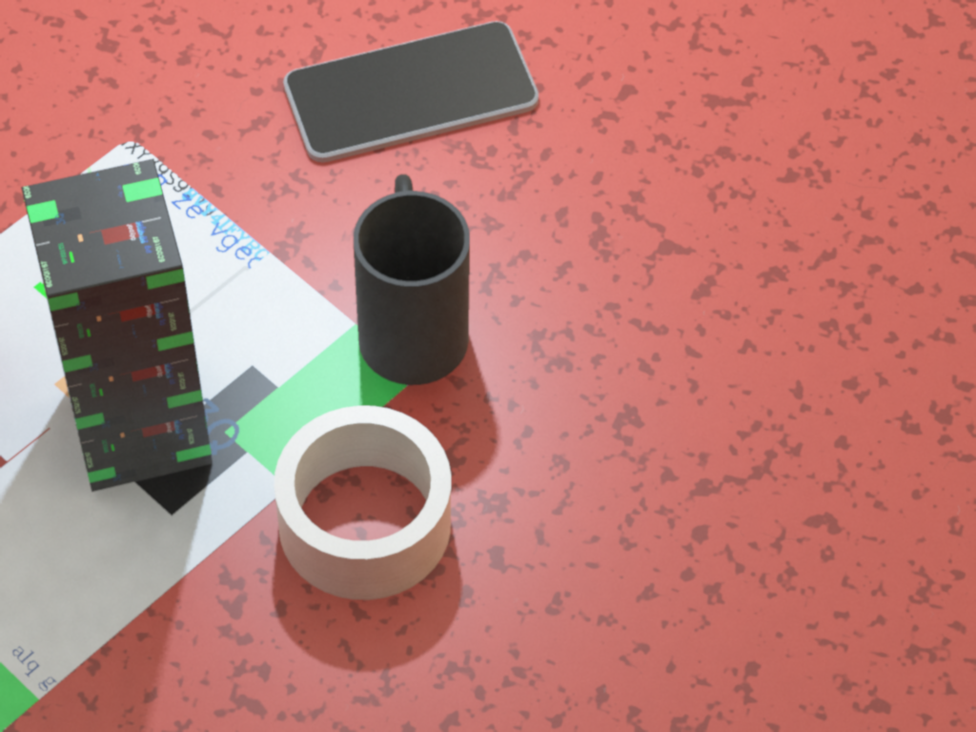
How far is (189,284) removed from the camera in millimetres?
1565

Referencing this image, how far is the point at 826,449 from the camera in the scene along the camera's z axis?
1509 mm

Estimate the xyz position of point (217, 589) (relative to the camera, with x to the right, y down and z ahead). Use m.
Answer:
(-0.151, 0.125, 1.454)

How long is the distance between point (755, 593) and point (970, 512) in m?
0.137

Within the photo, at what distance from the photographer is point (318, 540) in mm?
1416

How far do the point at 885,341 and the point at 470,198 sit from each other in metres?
0.269

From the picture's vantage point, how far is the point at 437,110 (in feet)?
5.348

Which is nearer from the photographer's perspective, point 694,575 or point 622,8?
point 694,575

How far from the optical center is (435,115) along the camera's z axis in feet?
5.339

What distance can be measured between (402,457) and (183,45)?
0.352m

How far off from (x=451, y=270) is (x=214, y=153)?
9.50 inches

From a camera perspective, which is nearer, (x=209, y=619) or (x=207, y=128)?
(x=209, y=619)

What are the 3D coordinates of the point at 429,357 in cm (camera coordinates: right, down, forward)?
(-3.4, -0.5, 150.6)

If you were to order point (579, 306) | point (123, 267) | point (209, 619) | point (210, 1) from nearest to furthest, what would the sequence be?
point (123, 267)
point (209, 619)
point (579, 306)
point (210, 1)

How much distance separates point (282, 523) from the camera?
1.434 metres

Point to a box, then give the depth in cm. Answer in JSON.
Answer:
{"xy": [121, 321], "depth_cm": 135.5}

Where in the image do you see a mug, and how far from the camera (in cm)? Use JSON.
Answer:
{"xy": [412, 313], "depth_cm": 146.4}

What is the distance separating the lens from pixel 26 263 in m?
1.572

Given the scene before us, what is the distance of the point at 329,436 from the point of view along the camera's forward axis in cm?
145.9
